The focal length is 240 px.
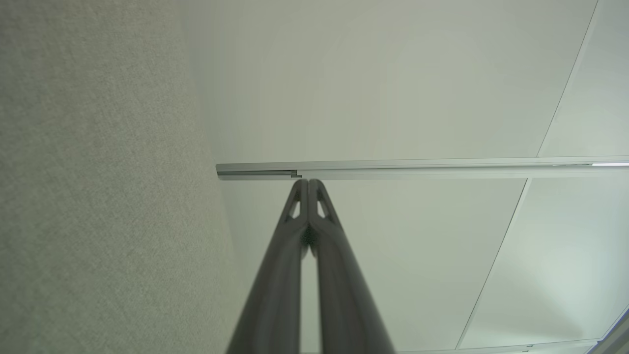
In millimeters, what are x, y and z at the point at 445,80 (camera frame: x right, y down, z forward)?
(340, -232, 619)

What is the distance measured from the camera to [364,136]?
2.291ft

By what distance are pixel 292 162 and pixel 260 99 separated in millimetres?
203

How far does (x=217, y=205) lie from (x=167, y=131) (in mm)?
161

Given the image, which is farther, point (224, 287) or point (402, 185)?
point (402, 185)

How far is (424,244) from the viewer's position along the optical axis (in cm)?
82.2

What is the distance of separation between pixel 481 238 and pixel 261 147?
793mm

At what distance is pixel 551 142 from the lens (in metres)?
0.663

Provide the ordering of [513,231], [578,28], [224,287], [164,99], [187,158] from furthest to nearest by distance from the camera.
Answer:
1. [513,231]
2. [578,28]
3. [224,287]
4. [187,158]
5. [164,99]

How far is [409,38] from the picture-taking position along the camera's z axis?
0.578 m

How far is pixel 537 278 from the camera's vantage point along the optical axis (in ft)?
2.858

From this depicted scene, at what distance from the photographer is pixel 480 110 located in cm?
63.8

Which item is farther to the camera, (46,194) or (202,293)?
(202,293)

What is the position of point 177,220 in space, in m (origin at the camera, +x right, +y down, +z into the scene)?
(-0.154, 0.057, 0.270)

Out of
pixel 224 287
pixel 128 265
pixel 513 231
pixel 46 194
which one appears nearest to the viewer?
pixel 46 194

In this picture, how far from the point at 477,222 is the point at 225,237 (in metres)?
0.786

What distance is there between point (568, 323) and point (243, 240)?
1.404 meters

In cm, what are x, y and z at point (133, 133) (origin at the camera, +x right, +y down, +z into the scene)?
(-16.1, -3.2, 21.1)

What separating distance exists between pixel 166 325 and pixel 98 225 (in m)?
0.139

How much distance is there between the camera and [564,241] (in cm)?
79.7

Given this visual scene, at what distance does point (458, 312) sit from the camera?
3.190 ft

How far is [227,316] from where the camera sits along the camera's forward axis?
0.410 m

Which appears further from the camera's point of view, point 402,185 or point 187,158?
point 402,185
